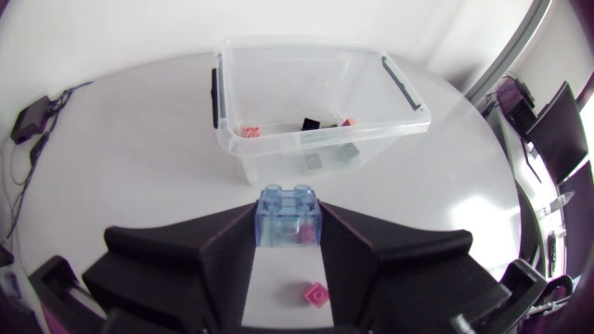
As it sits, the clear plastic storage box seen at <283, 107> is 17.7 centimetres tall.
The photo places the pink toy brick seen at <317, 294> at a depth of 25.7 centimetres.
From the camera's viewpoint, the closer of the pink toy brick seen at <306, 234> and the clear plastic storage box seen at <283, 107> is the pink toy brick.
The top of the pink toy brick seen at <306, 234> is 23.6 centimetres above the table.
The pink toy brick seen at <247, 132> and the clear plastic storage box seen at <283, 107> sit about 8.8 centimetres from each other.
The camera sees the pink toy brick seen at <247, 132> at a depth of 36.9 centimetres.
